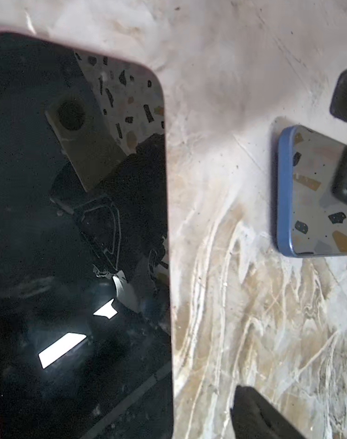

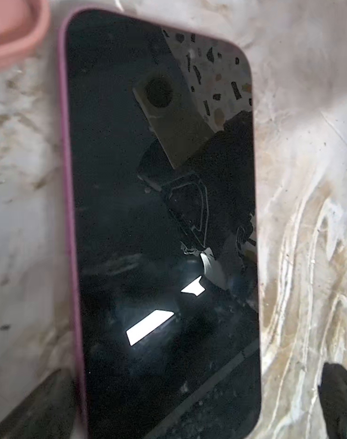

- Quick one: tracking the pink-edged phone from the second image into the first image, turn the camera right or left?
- Left.
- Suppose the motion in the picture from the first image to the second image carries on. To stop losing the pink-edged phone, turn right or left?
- Right.
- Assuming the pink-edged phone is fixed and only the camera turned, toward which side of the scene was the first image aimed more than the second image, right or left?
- Right.
